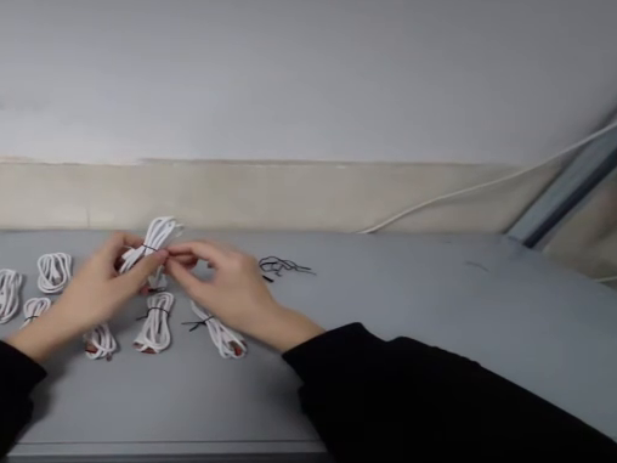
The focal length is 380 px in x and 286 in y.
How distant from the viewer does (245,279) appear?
300mm

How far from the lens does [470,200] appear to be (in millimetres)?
695

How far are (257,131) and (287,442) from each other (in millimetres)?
440

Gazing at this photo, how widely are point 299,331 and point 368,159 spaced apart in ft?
1.25

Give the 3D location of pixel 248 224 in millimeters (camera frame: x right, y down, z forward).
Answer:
(-83, -16, 587)

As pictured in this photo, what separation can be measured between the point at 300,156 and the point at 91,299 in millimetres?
392

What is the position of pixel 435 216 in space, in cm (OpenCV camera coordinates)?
(16.9, -2.3, 70.1)

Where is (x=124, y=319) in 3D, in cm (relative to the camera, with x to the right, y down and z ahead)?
(-16.5, 10.9, 32.9)

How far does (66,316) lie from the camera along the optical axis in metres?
0.23

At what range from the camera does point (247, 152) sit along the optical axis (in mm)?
526

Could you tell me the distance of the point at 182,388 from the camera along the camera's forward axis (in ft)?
0.92

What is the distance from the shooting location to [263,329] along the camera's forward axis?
0.30m

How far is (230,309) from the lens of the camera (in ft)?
0.97

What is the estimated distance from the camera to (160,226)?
31.7 centimetres

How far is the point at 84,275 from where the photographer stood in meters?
0.26
